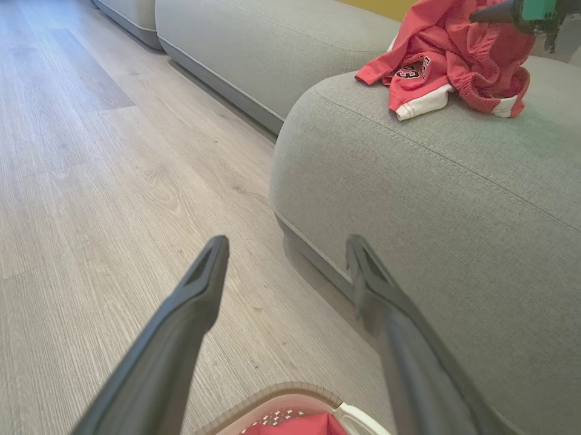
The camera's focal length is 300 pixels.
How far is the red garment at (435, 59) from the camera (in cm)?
35.0
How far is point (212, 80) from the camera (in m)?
1.104
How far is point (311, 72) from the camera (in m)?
0.709
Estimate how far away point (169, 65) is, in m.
1.378
